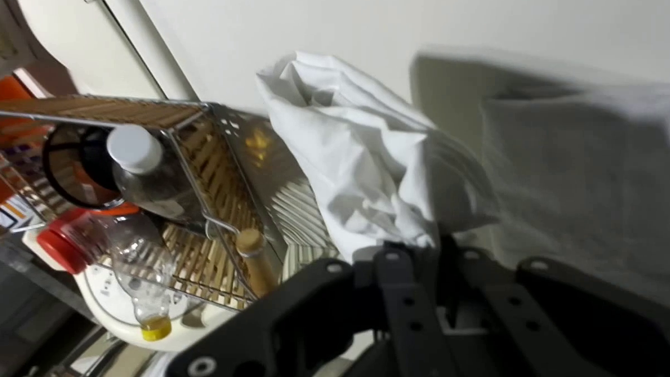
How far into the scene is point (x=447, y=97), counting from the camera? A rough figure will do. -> 0.30 metres
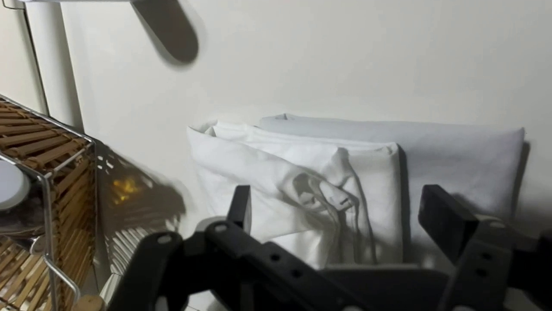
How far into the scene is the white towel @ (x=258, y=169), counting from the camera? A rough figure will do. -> 0.20 metres
